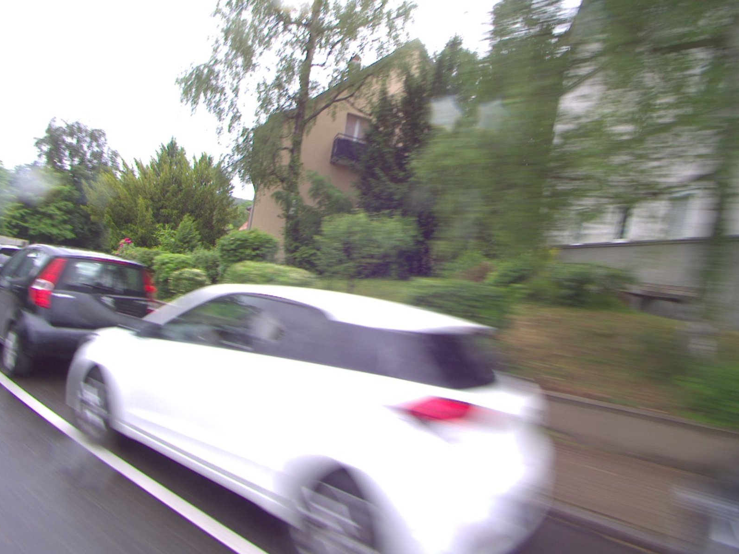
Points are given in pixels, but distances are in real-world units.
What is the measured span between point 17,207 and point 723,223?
58026 mm

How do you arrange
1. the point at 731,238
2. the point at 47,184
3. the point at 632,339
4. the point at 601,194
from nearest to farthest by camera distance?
the point at 601,194 → the point at 731,238 → the point at 632,339 → the point at 47,184

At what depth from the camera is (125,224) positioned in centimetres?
2493

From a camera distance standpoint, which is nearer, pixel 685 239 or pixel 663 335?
pixel 663 335

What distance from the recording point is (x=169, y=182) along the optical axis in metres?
25.9

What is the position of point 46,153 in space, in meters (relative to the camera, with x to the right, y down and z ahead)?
(-36.48, -13.42, 51.82)

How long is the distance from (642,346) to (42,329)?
743 cm

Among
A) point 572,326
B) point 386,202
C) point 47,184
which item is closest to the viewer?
point 572,326

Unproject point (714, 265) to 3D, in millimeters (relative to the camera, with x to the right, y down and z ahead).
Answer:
(4195, -129, 5561)

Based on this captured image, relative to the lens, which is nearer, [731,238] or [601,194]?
[601,194]

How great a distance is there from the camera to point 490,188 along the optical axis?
582 cm

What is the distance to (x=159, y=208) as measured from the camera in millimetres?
26392

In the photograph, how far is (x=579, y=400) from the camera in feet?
16.7

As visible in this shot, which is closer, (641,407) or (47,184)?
(641,407)

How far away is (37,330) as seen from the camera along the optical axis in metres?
5.15

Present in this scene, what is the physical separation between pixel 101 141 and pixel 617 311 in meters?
61.5

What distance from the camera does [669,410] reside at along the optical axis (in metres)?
4.89

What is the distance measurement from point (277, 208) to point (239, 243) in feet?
25.1

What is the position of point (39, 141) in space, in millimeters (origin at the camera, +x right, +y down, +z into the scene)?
(-38702, -15331, 53715)

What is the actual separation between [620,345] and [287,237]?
557 inches

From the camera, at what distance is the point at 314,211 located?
20.0m

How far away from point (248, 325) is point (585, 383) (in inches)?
175

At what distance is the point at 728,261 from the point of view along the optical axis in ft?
17.9
